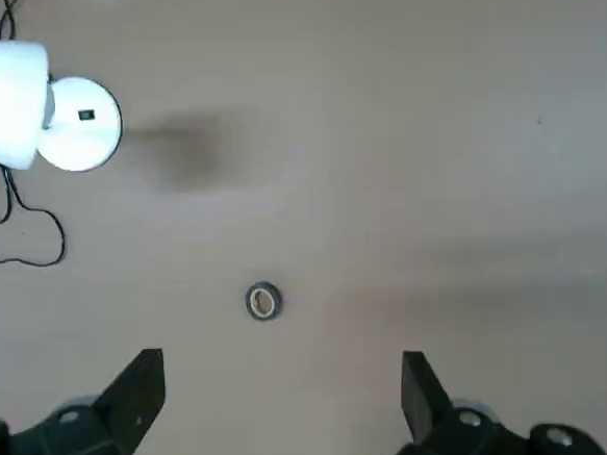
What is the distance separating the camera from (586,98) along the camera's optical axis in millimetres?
542

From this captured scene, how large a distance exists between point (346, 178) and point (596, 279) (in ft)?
1.230

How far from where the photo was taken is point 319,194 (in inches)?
22.98

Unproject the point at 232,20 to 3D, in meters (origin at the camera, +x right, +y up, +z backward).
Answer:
(-0.103, 0.301, -0.582)

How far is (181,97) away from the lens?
0.596 meters

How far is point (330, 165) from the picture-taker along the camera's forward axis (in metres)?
0.580

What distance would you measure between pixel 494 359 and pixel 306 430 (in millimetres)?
293

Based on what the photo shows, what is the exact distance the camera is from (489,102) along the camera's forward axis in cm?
55.4

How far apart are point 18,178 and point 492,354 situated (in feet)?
2.500

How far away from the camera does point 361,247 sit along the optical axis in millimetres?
582

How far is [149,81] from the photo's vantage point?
599 mm

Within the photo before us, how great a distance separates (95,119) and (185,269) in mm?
256

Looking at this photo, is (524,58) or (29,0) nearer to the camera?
(524,58)

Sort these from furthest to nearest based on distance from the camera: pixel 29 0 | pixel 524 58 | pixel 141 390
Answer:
pixel 29 0 → pixel 524 58 → pixel 141 390

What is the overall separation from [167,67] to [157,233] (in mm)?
248

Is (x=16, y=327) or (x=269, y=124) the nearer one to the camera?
(x=269, y=124)

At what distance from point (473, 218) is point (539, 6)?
300 mm

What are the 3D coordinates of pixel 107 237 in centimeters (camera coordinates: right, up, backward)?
(-30.0, -1.6, -61.8)

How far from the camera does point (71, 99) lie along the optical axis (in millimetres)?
589

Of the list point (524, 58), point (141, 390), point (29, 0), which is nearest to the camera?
point (141, 390)

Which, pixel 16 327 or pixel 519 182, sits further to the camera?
pixel 16 327

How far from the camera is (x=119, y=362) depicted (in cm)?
62.7

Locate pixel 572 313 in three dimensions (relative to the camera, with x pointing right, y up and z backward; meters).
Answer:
(0.377, -0.121, -0.559)
